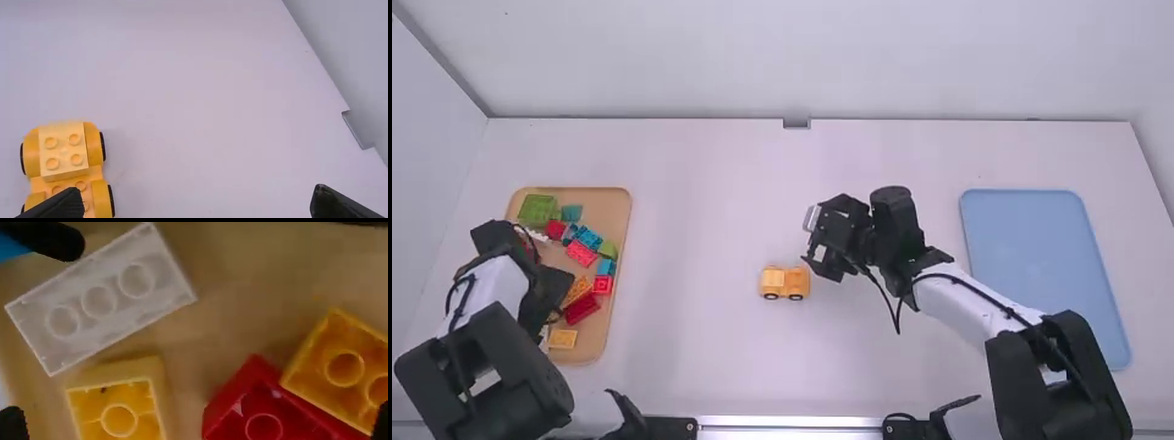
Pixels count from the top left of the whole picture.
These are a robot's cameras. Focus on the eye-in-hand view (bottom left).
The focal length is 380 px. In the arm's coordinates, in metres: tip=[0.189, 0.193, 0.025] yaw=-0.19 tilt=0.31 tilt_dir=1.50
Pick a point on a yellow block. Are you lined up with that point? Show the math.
Yellow block: at (119, 429)
Where the gripper would land: (204, 350)
Offset right in the image ≈ -0.032 m
Offset up in the image ≈ -0.025 m
Image right, in the arm's axes = (cos(yaw), sin(yaw)) = (cos(-0.19), sin(-0.19)) = (0.982, -0.189)
Image up, in the arm's axes = (-sin(yaw), cos(yaw)) = (0.189, 0.982)
Move = offset right · image right + offset up · image up = -0.032 · (0.982, -0.189) + (-0.025) · (0.189, 0.982) = (-0.036, -0.019) m
Target = tip + move = (0.189, 0.193) + (-0.036, -0.019) = (0.153, 0.174) m
Length of the move = √((-0.036)² + (-0.019)²) = 0.041 m
Lined up (within 0.02 m)? 0.041 ≥ 0.02, so no
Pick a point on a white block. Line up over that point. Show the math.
White block: at (102, 298)
Where the gripper would land: (204, 350)
Offset right in the image ≈ -0.039 m
Offset up in the image ≈ 0.023 m
Image right, in the arm's axes = (cos(yaw), sin(yaw)) = (cos(-0.19), sin(-0.19)) = (0.982, -0.189)
Image up, in the arm's axes = (-sin(yaw), cos(yaw)) = (0.189, 0.982)
Move = offset right · image right + offset up · image up = -0.039 · (0.982, -0.189) + 0.023 · (0.189, 0.982) = (-0.034, 0.030) m
Target = tip + move = (0.189, 0.193) + (-0.034, 0.030) = (0.155, 0.223) m
Length of the move = √((-0.034)² + 0.030²) = 0.045 m
Already lined up (within 0.02 m)? 0.045 ≥ 0.02, so no
